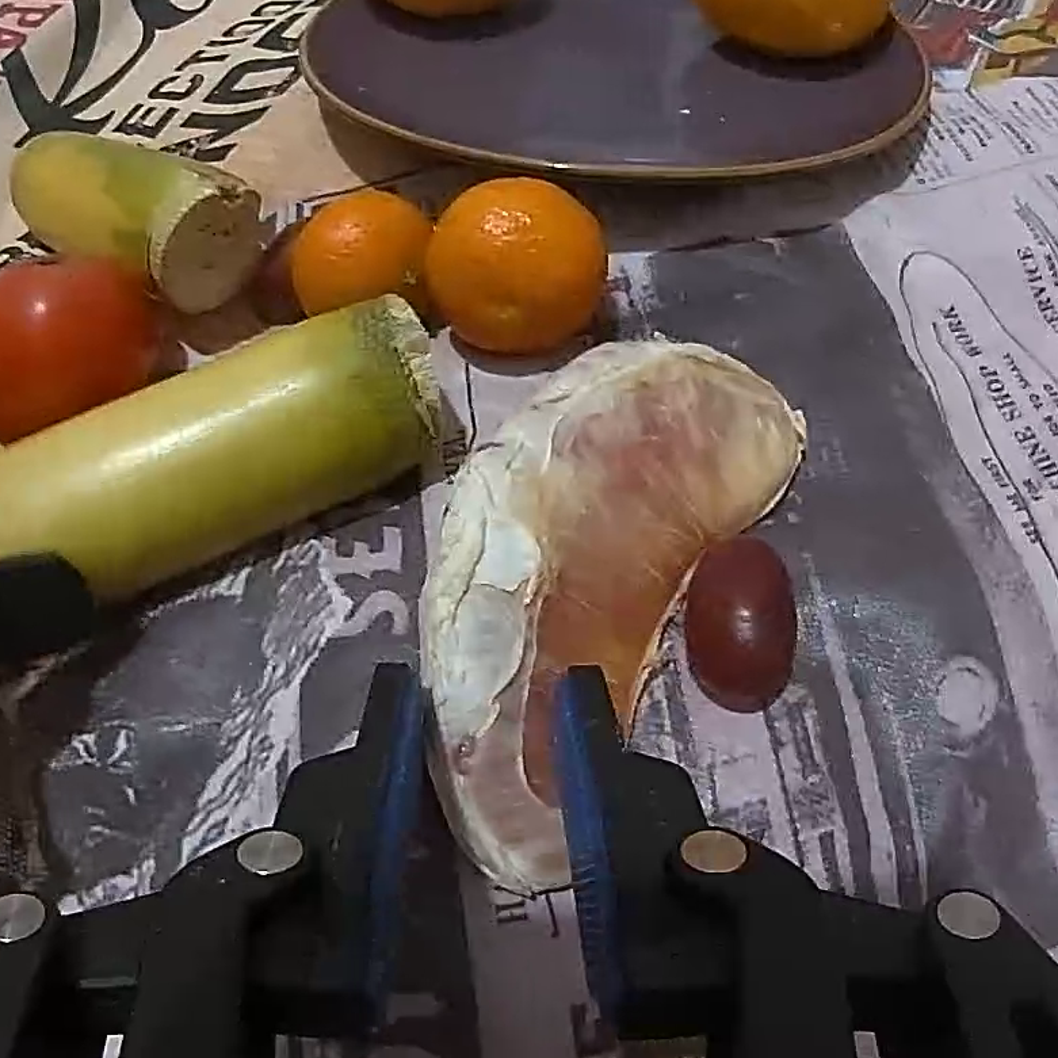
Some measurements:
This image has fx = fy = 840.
**Where in the image can you see the peeled pomelo segment?**
(x=599, y=526)

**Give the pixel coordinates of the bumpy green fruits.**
This photo doesn't show any bumpy green fruits.

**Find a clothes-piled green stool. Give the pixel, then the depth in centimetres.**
No clothes-piled green stool in view, so I can't say.

